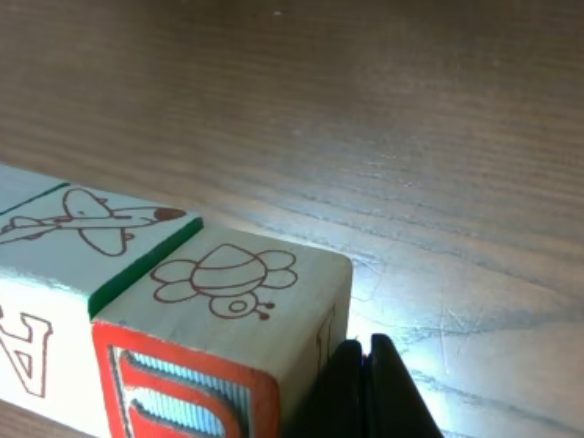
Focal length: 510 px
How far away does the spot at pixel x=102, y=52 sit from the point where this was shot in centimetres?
roughly 27.6 cm
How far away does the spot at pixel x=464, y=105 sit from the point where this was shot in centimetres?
roughly 22.4 cm
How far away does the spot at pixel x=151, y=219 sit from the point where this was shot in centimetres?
roughly 11.0 cm
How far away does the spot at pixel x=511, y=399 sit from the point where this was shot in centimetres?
roughly 23.7 cm
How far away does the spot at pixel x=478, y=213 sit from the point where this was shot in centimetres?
roughly 22.9 cm
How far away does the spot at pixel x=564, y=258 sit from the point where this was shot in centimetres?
roughly 22.0 cm
